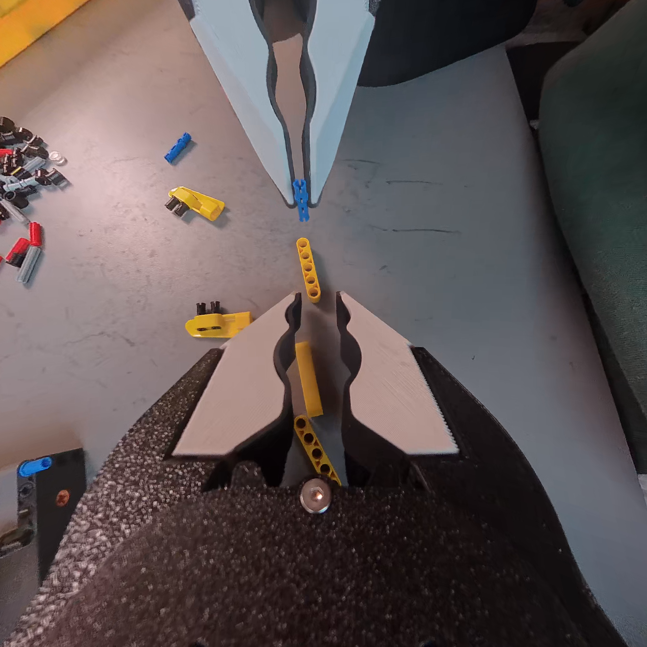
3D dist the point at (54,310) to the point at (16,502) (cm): 10.3
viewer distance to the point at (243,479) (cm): 5.8
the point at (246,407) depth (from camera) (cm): 7.4
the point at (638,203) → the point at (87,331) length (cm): 29.2
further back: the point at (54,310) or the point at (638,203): point at (54,310)
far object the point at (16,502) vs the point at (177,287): point at (177,287)
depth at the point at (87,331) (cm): 15.8
